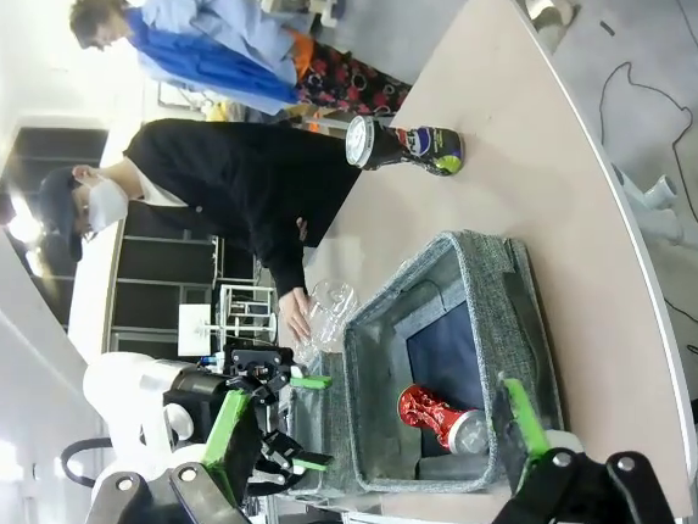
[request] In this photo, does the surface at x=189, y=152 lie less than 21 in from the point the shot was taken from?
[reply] no
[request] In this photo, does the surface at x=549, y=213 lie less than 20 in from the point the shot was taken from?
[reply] yes
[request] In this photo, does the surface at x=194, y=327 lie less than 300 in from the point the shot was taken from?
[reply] yes
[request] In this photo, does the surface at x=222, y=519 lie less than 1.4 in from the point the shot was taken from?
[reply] no
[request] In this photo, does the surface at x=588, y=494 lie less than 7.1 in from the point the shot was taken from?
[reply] yes
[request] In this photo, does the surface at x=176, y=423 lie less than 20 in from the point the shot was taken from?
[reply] yes
